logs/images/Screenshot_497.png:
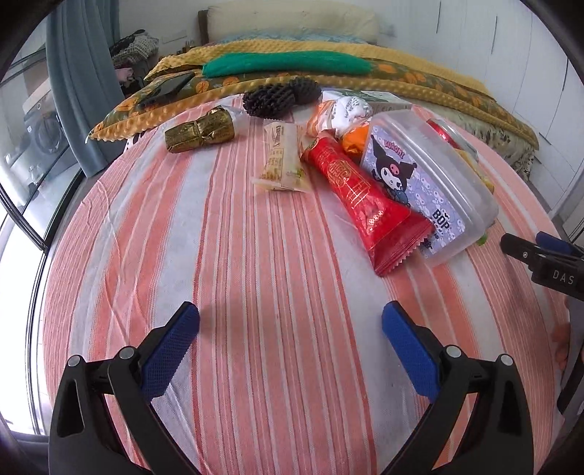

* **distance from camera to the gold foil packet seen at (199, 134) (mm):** 196
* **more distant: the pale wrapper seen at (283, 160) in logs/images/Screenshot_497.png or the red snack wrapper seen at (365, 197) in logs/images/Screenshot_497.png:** pale wrapper
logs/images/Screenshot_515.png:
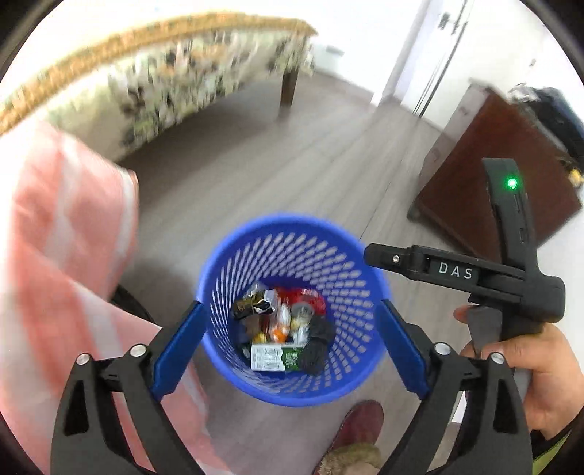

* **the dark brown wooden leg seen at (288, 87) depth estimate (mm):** 919
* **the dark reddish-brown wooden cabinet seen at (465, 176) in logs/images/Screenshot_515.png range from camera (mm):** 501
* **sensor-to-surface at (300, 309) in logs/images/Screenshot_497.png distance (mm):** 115
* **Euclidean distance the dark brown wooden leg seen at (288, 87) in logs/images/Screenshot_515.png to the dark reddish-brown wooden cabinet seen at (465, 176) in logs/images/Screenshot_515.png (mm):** 896
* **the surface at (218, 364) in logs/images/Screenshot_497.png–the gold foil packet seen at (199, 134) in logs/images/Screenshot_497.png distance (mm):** 209
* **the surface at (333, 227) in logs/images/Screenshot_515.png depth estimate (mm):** 324
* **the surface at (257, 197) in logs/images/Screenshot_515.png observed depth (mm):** 665
